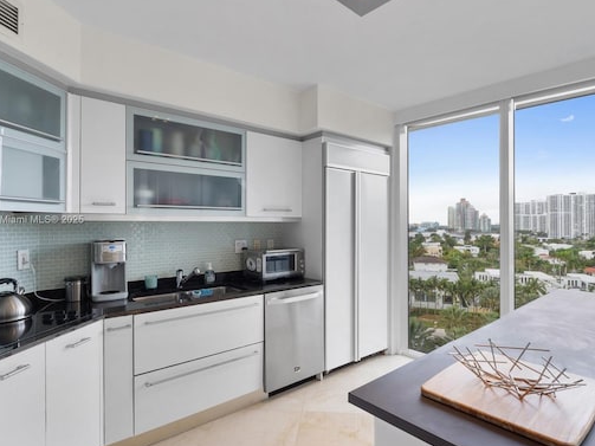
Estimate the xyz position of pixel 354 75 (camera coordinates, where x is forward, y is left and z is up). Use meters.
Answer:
(2.77, -0.43, 1.12)

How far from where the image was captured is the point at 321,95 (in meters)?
2.97

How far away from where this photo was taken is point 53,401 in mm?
1779

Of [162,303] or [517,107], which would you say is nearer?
[162,303]

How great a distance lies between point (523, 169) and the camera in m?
2.83

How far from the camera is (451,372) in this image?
41.6 inches

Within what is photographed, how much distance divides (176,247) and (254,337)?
2.99 feet

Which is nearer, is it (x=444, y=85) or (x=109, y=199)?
(x=109, y=199)

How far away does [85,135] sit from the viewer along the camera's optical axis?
219 cm

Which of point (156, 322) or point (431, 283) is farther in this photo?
point (431, 283)

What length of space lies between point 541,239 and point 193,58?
2.85m

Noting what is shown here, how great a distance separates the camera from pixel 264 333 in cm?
272

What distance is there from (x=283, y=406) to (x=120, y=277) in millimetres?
1459

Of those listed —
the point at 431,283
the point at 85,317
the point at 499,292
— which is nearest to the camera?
the point at 85,317

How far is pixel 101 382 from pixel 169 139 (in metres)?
1.53

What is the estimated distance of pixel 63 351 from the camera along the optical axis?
182cm

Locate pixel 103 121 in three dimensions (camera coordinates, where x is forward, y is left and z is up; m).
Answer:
(2.25, 1.16, 0.61)

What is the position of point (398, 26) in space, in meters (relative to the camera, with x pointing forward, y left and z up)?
(2.10, -0.58, 1.13)

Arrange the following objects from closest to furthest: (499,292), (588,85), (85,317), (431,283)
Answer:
(85,317) < (588,85) < (499,292) < (431,283)

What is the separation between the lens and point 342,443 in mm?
2272

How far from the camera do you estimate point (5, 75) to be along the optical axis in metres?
1.78

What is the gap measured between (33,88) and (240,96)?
127 centimetres

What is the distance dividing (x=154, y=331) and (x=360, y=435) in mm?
1432
